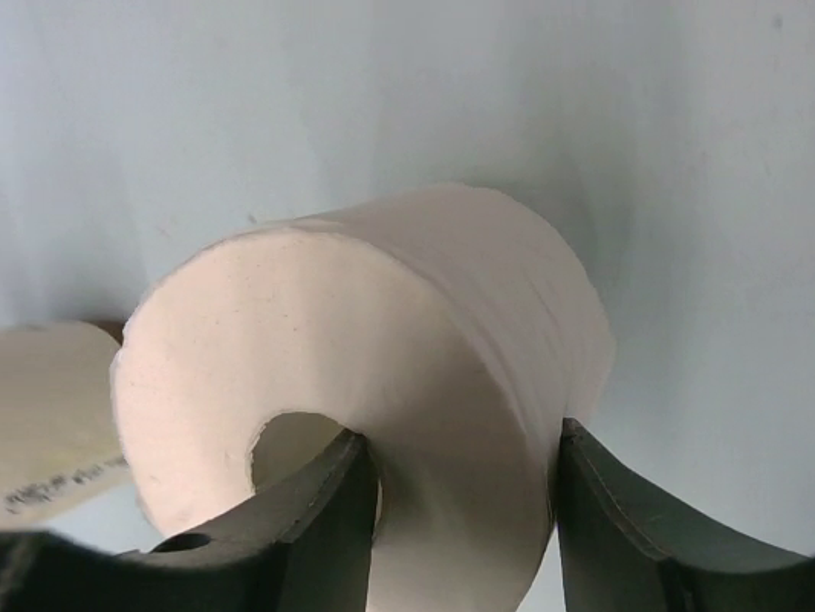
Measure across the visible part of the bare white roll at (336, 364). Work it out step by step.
Actual span ≈ 9.3 cm
Opposite edges: (186, 263), (549, 508)
Span in the image = √((549 − 186)² + (508 − 263)²) = 438 px
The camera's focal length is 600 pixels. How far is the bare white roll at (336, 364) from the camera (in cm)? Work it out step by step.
Depth = focal length × actual span / span in the image = 600 × 9.3 / 438 = 12.7 cm
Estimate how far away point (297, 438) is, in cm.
14.7
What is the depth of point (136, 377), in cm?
14.4
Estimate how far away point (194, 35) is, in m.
0.302
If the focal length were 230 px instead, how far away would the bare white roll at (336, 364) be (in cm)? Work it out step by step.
Depth = focal length × actual span / span in the image = 230 × 9.3 / 438 = 4.9 cm
